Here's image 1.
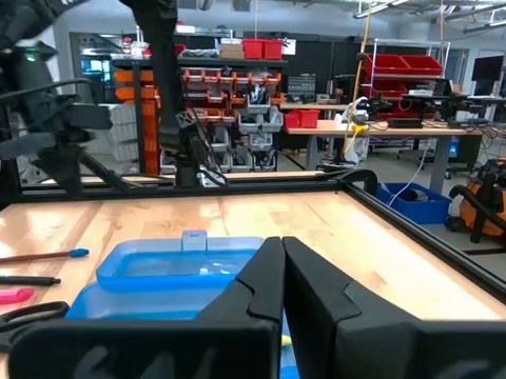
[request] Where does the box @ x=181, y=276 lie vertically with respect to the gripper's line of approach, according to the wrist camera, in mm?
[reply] down: 187mm
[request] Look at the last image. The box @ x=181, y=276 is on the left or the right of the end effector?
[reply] left
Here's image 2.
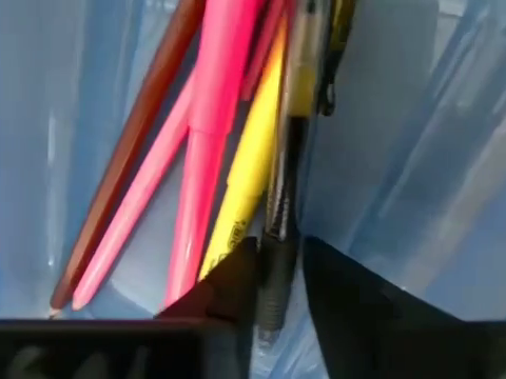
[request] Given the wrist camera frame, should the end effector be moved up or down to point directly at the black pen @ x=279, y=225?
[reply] up
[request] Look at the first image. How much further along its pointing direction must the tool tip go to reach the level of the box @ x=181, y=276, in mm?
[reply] 255mm
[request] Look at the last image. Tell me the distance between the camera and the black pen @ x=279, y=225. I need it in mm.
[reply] 93mm
